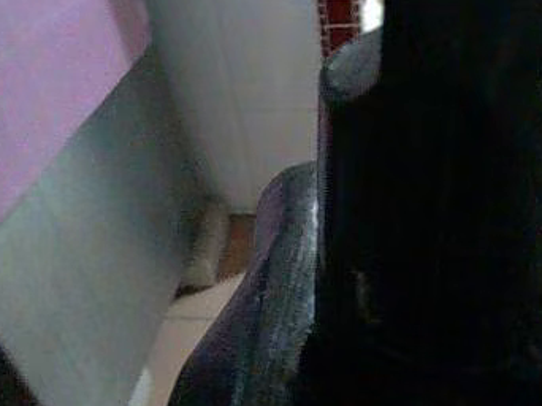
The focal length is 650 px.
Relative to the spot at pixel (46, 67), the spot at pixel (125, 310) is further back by 190 millimeters.
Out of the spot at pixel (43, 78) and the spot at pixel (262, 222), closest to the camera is the spot at pixel (262, 222).
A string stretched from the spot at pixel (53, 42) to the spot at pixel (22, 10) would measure 55 millimeters.
